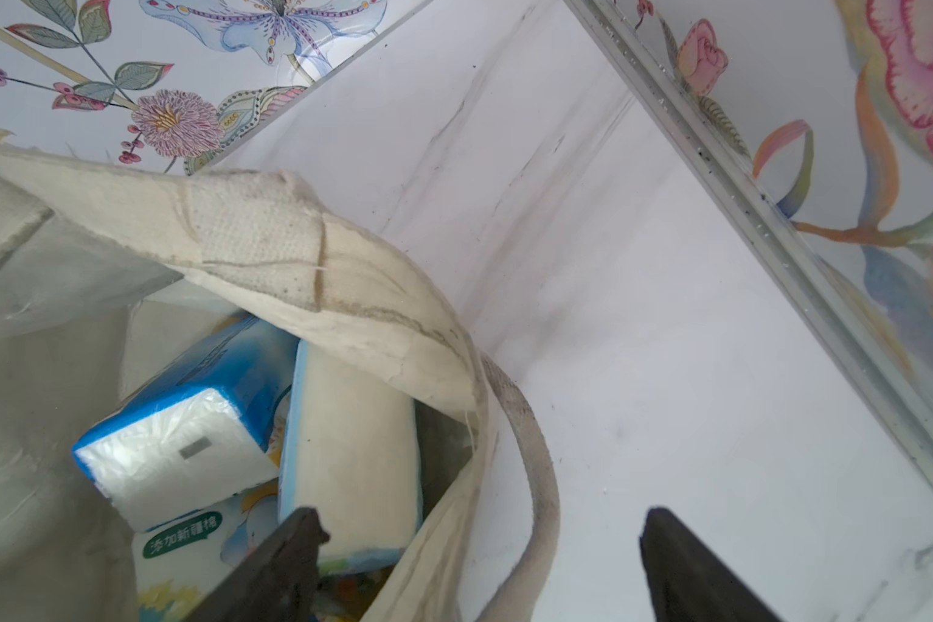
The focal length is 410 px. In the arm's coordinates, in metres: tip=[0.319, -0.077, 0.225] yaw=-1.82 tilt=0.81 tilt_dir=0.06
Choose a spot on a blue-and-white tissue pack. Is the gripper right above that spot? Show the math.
Blue-and-white tissue pack: pixel (138, 452)
Spot straight below the gripper: (572, 468)
Gap right in the picture ≈ -0.205 m
Gap up in the picture ≈ 0.011 m
Picture right, in the arm's axes = (cos(yaw), sin(yaw)) = (cos(-1.82), sin(-1.82)) = (-0.247, -0.969)
Picture up, in the arm's axes = (-sin(yaw), cos(yaw)) = (0.969, -0.247)
Move = gap right × picture right + gap up × picture up = -0.205 × (-0.247, -0.969) + 0.011 × (0.969, -0.247) = (0.061, 0.196) m
Target = tip + move = (0.319, -0.077) + (0.061, 0.196) = (0.380, 0.119) m
Length of the move = √(0.061² + 0.196²) = 0.205 m
Lined up (within 0.02 m)? 0.205 ≥ 0.02, so no
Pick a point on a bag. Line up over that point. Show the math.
Bag: pixel (45, 239)
Spot straight below the gripper: (572, 468)
Gap right in the picture ≈ -0.146 m
Gap up in the picture ≈ 0.077 m
Picture right, in the arm's axes = (cos(yaw), sin(yaw)) = (cos(-1.82), sin(-1.82)) = (-0.247, -0.969)
Picture up, in the arm's axes = (-sin(yaw), cos(yaw)) = (0.969, -0.247)
Move = gap right × picture right + gap up × picture up = -0.146 × (-0.247, -0.969) + 0.077 × (0.969, -0.247) = (0.111, 0.122) m
Target = tip + move = (0.319, -0.077) + (0.111, 0.122) = (0.430, 0.045) m
Length of the move = √(0.111² + 0.122²) = 0.165 m
Lined up to begin with (within 0.02 m)? 0.165 ≥ 0.02, so no
